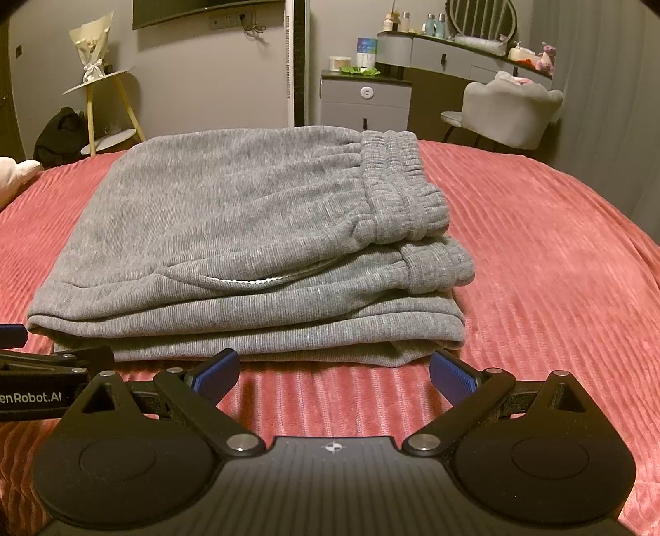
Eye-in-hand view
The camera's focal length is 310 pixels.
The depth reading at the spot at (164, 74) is 133.8 centimeters.
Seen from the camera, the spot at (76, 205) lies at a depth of 33.4 centimeters.
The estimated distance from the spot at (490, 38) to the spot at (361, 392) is 192.9 centimeters.
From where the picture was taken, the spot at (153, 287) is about 14.7 centimeters away.
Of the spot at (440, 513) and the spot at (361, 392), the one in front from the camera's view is the spot at (440, 513).
